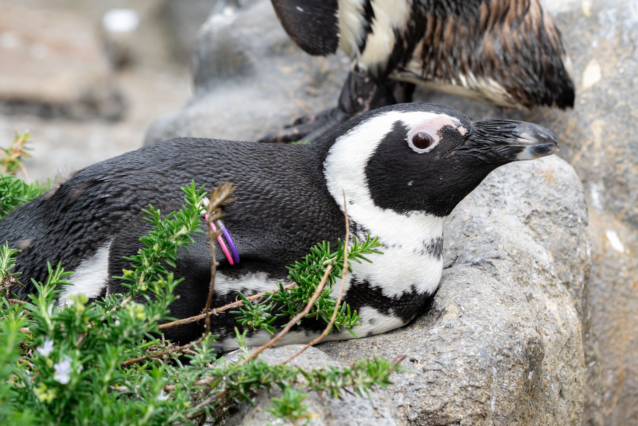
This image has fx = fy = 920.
does the camera sit more than 0.4 m from the pink band at 221,243
A: Yes B: No
Answer: A
how far away is point 471,159 from the camera in this shot
A: 2.014 m B: 0.628 m C: 1.125 m
Answer: B
How far from the camera would you say point 167,248 is?
A: 0.843 m B: 0.519 m C: 0.196 m D: 0.319 m
Answer: B
Give the depth of point 399,46 relative to the camera.
A: 1.692 m B: 0.866 m
Answer: B
How far away from the viewer does point 509,146 sit?
A: 0.211 m B: 0.362 m C: 0.622 m
Answer: C
Calculate the distance from point 399,46 to the pink band at 221,243.
A: 0.220 m B: 0.082 m C: 0.134 m D: 0.360 m
Answer: D
